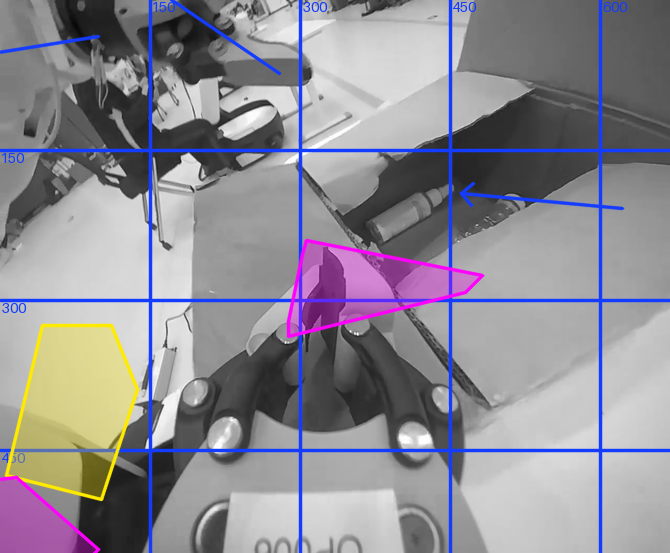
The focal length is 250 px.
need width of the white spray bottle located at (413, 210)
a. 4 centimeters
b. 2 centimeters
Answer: a
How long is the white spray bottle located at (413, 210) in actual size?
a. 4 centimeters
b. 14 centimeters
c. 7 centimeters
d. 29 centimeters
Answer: b
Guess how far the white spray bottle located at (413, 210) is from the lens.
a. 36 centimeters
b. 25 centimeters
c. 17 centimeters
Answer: a
